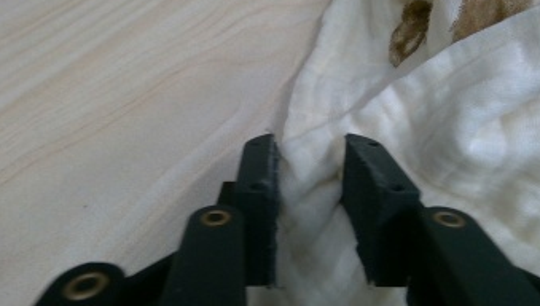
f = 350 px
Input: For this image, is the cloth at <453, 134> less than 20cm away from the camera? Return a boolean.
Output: True
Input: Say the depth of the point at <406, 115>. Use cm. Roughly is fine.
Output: Approx. 10cm
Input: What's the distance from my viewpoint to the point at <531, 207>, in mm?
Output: Approx. 89mm
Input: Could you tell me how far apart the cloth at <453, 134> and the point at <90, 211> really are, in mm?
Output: Approx. 113mm
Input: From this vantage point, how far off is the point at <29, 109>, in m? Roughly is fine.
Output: Approx. 0.13m
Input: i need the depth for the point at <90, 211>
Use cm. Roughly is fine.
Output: Approx. 12cm
